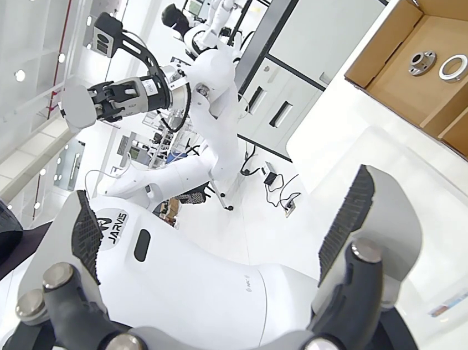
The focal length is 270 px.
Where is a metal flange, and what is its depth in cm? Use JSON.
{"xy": [421, 62], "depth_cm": 51.9}
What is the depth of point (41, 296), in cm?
7.4
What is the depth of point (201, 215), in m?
4.373
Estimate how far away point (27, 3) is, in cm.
361.4
